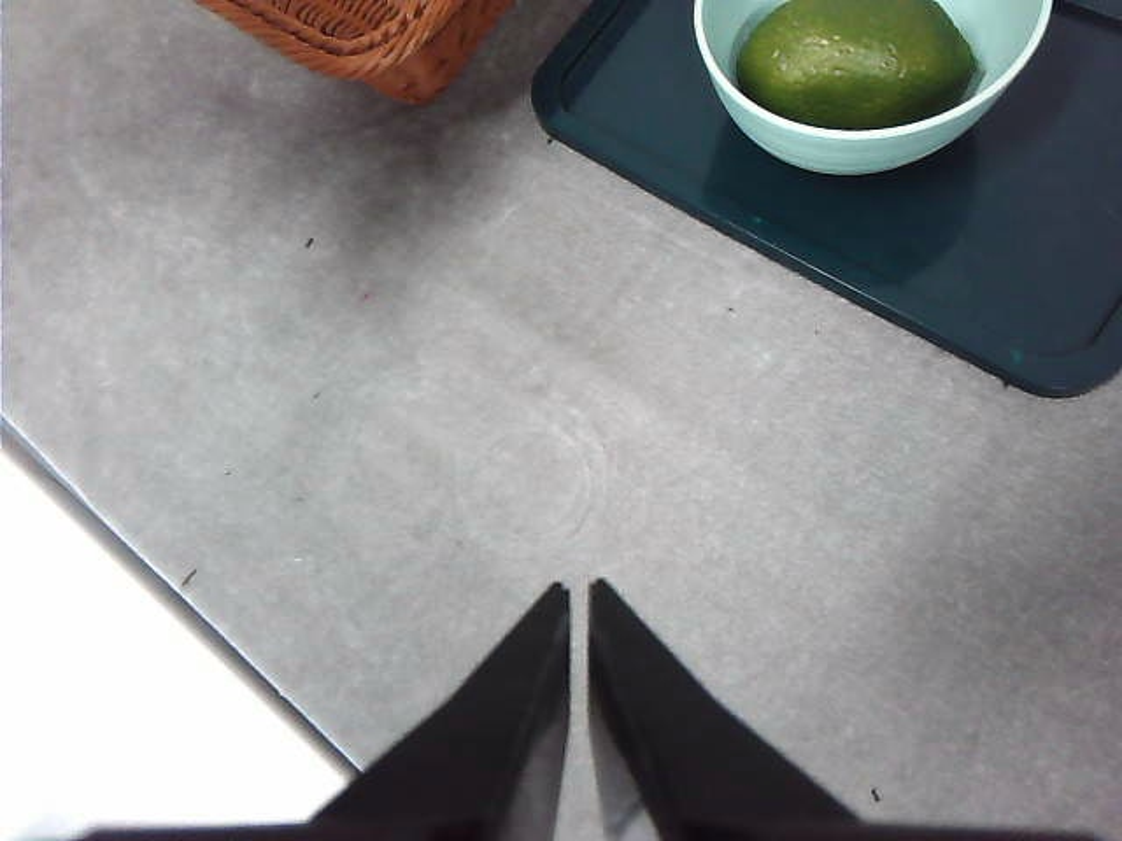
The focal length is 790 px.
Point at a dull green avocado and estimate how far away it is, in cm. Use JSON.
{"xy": [824, 62], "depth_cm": 28.5}
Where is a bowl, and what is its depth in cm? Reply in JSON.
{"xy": [1003, 30], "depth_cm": 28.3}
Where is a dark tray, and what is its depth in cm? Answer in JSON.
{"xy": [984, 246], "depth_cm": 30.2}
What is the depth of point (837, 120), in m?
0.293
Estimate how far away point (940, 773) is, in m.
0.255
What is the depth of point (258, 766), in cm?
30.0
